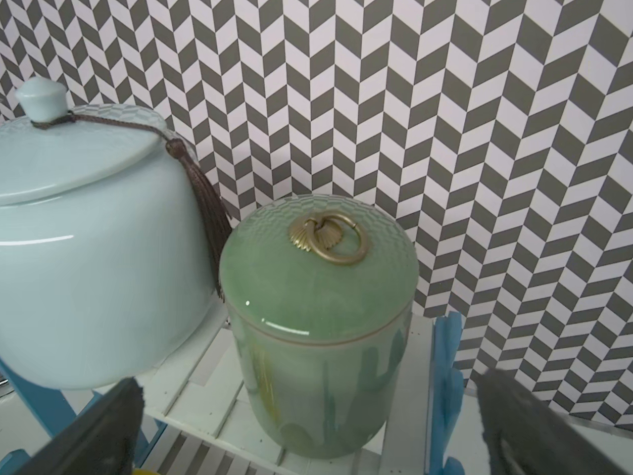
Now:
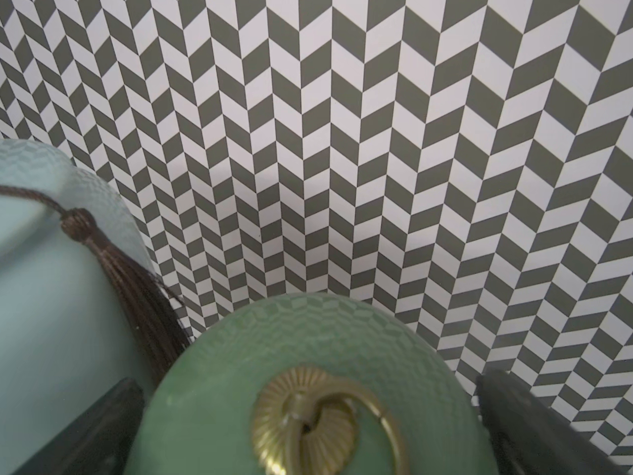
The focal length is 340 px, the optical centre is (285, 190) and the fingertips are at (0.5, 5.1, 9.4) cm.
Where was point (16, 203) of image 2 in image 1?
[143, 133]
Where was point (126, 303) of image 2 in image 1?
[199, 201]
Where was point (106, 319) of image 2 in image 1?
[189, 208]
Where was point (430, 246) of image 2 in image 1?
[417, 214]
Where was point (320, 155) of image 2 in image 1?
[325, 135]
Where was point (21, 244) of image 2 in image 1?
[146, 157]
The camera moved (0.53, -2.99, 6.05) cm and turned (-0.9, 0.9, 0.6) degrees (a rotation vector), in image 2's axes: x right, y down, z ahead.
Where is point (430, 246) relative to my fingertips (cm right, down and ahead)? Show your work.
Same point in image 1: (417, 214)
Lens distortion: small
Without the rotation = (417, 214) rotated by (0.9, -0.9, -0.6) degrees = (411, 207)
Parallax in y = 207 − 246 = -39 px
Pixels from centre = 207 − 190 = 17 px
Depth = (focal length × move down − pixels from centre × move ahead) / parallax = (340 × (-2.99) − 17 × 6.05) / (-39) = (-1016.6 − 102.85) / (-39) = -1119.45 / (-39) = 28.7 cm
Right of the camera ≈ 12.2 cm
Down from the camera ≈ 4.4 cm
From the fingertips = (right, down, depth) − fingertips = (12.2, 4.4, 28.7) − (0.5, 5.1, 9.4) = (11.7, -0.7, 19.3) cm
Between the fingers? no
